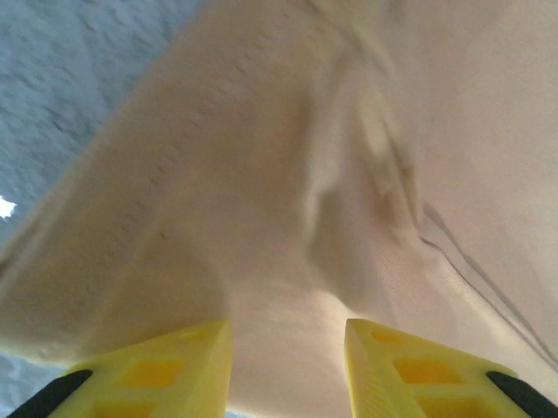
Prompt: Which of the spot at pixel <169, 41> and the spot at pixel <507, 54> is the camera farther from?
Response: The spot at pixel <507, 54> sits farther back.

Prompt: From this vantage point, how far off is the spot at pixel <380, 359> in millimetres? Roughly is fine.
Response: The camera is 68 millimetres from the spot at pixel <380, 359>.

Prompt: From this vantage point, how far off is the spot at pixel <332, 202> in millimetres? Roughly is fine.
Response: 96 millimetres, roughly.

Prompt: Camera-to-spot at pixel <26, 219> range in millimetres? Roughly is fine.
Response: Roughly 72 millimetres.

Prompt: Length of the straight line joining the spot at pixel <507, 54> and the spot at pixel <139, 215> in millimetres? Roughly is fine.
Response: Roughly 109 millimetres in a straight line.

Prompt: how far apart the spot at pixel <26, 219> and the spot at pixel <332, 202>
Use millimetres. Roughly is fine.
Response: I get 73 millimetres.

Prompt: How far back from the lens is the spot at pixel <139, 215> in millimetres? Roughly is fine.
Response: That's 80 millimetres.

